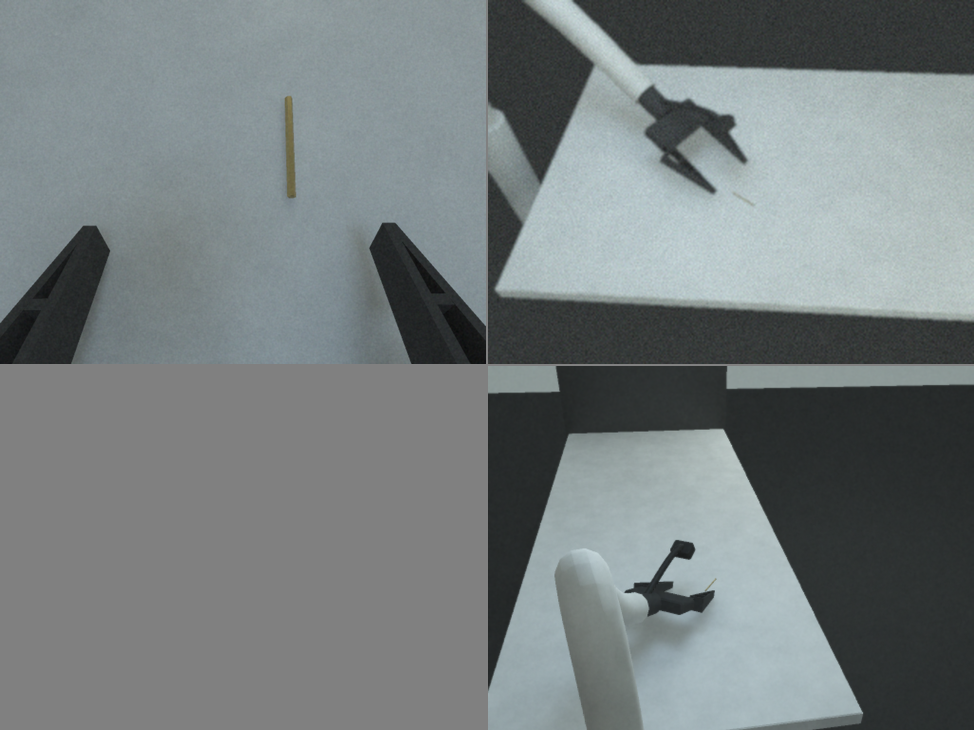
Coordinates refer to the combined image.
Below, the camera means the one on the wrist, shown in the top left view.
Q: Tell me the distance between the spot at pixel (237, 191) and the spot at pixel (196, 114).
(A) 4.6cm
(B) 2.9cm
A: A
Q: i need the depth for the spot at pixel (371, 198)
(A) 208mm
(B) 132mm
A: B
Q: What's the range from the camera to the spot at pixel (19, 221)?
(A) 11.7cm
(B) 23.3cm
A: A
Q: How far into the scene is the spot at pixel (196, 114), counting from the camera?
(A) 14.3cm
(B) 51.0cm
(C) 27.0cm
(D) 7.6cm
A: A
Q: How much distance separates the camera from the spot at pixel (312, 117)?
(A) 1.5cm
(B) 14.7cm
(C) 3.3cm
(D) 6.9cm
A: B
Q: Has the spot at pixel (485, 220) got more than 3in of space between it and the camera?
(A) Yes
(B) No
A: A
